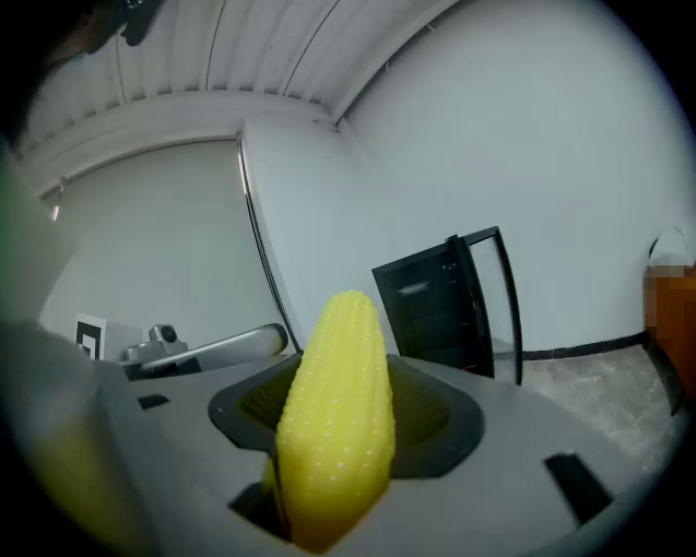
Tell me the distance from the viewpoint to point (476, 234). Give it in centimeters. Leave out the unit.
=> 56.3
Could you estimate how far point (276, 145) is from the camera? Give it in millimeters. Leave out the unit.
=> 1054
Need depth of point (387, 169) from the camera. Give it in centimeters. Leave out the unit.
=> 130.9
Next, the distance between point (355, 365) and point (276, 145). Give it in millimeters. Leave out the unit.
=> 1587
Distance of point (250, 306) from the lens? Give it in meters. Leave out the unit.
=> 0.974
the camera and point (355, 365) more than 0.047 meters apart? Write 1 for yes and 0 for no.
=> 1
